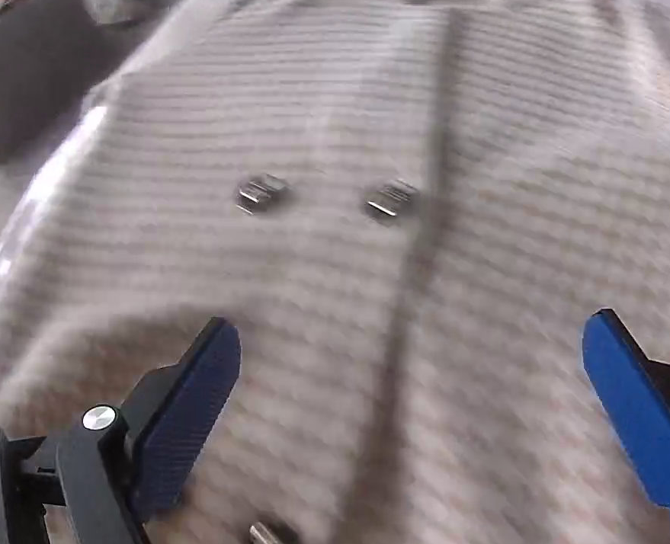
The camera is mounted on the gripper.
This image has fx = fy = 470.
<question>Please report the distance between the lens and the checked knit coat seen at x=429, y=165. I need it in inches. No need to be exact.</question>
<answer>The camera sees the checked knit coat seen at x=429, y=165 at a depth of 10 inches.</answer>
<question>Please report the distance between the lens and the spot at pixel x=472, y=355. I need it in inches. No need to be exact.</question>
<answer>The camera sees the spot at pixel x=472, y=355 at a depth of 8 inches.</answer>
<question>Please report the distance between the lens and the spot at pixel x=470, y=12. I need it in inches. No need to be exact.</question>
<answer>The camera sees the spot at pixel x=470, y=12 at a depth of 13 inches.</answer>
<question>Please report the distance between the lens and the spot at pixel x=405, y=248. I need it in inches. No need to be exact.</question>
<answer>The camera sees the spot at pixel x=405, y=248 at a depth of 9 inches.</answer>
<question>Please report the distance between the lens and the spot at pixel x=283, y=520. I need it in inches. No need to be exact.</question>
<answer>The camera sees the spot at pixel x=283, y=520 at a depth of 7 inches.</answer>
<question>Please report the distance between the lens and the spot at pixel x=492, y=50. I need it in inches. No need to be exact.</question>
<answer>The camera sees the spot at pixel x=492, y=50 at a depth of 12 inches.</answer>
<question>The spot at pixel x=267, y=126 — depth, in inches? No need to be exact.</question>
<answer>The picture puts the spot at pixel x=267, y=126 at a depth of 12 inches.</answer>
